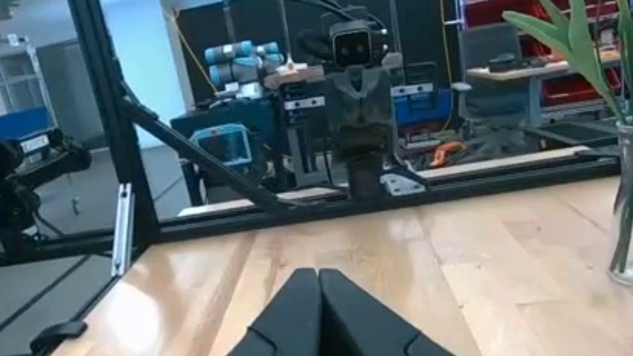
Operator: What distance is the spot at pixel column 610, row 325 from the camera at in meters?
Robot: 0.406
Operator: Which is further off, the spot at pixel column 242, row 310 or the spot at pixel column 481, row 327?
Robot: spot at pixel column 242, row 310
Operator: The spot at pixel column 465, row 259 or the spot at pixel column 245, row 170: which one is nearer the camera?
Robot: spot at pixel column 465, row 259
